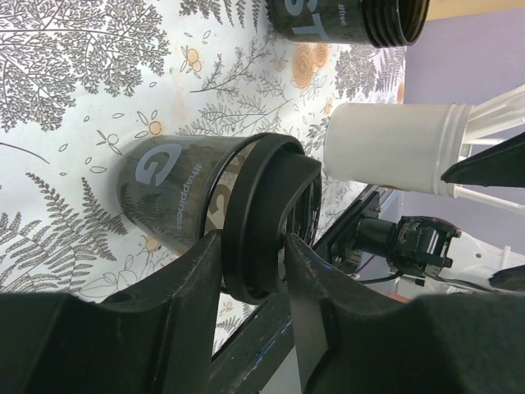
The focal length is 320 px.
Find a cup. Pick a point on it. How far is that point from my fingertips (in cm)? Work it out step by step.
Where the fingertips would meet: pixel (253, 239), depth ≈ 14.9 cm
Cup: pixel (396, 145), depth ≈ 36.6 cm
Forward = object depth - fingertip depth = 36.6 - 14.9 = 21.7 cm
Right of the fingertips ≈ 16.2 cm
Down from the fingertips ≈ -8.0 cm
Distance = √(forward² + right² + down²) = √(21.7² + 16.2² + (-8.0)²) = 28.2 cm
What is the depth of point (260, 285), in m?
0.15
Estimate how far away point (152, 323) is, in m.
0.05
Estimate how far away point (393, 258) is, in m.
0.50
